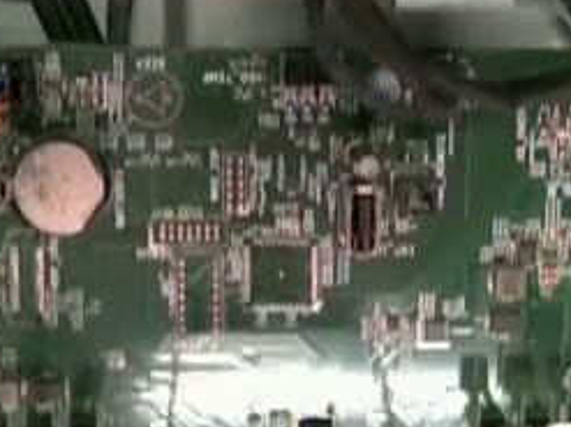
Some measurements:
- Width of the round coin battery please. No need to be exact. Write numbers in words.
- Twenty-one millimetres.
- the depth at the green circuit board? No need to be exact. Write numbers in words.
- Two hundred five millimetres.
